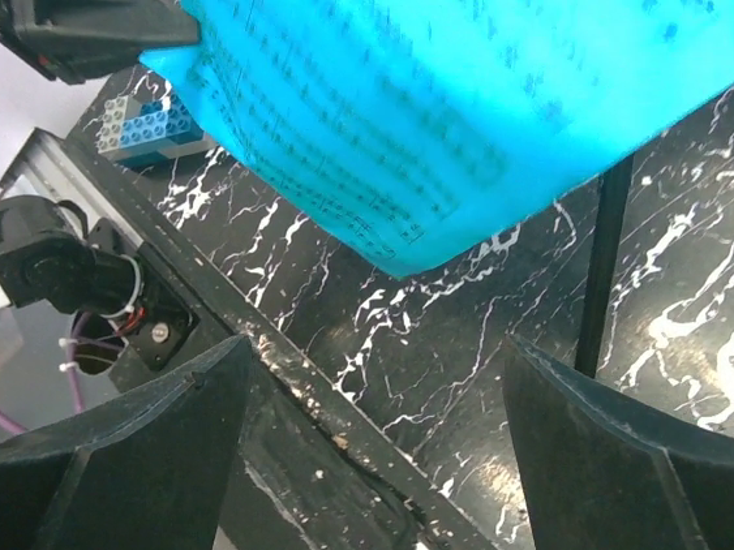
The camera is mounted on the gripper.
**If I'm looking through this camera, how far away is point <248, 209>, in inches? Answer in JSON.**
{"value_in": 19.5}

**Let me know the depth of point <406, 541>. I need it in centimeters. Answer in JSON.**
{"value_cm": 35.7}

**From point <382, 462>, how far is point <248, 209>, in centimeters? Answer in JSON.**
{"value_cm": 26.5}

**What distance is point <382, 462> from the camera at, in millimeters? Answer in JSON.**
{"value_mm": 380}

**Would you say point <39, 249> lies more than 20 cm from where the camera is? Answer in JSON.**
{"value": true}

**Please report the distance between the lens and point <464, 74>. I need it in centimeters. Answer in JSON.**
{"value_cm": 17.5}

